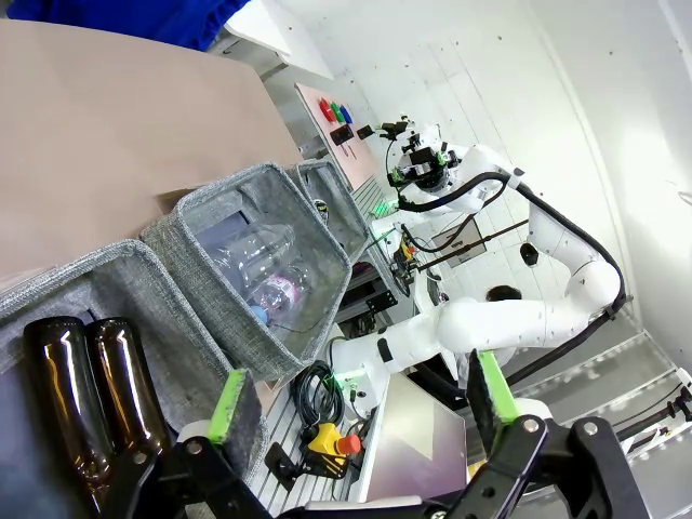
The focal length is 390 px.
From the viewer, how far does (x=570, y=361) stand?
3.762 meters

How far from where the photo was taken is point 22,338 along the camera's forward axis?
22.6 cm

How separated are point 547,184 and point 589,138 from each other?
658mm

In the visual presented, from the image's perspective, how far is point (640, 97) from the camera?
6.888 feet

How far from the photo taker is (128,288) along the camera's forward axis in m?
0.307

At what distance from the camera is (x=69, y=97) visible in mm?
352

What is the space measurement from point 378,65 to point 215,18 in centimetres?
305.3

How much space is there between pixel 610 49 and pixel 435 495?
310.8 cm

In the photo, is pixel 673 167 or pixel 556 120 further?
pixel 556 120

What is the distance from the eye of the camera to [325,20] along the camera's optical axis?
3.272 meters

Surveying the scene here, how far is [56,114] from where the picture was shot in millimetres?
328

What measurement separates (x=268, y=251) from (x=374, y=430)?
559 millimetres

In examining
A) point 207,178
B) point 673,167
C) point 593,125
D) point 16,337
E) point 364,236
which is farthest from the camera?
point 593,125

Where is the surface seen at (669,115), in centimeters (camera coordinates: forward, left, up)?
(185.7, -219.7, 101.8)

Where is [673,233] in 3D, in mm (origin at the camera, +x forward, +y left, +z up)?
(2414, -2687, 265)

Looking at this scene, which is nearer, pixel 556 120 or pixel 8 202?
pixel 8 202

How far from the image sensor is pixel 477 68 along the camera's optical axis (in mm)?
3227

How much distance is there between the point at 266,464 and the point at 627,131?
3427 mm

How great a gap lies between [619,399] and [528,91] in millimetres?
3083

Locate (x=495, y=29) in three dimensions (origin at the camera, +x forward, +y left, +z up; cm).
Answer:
(304.3, -140.9, 221.6)

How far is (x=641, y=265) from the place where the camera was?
10.551 feet

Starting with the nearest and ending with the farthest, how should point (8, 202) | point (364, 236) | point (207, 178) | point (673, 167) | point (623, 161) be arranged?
point (8, 202), point (207, 178), point (364, 236), point (673, 167), point (623, 161)

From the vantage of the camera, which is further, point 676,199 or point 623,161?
point 623,161
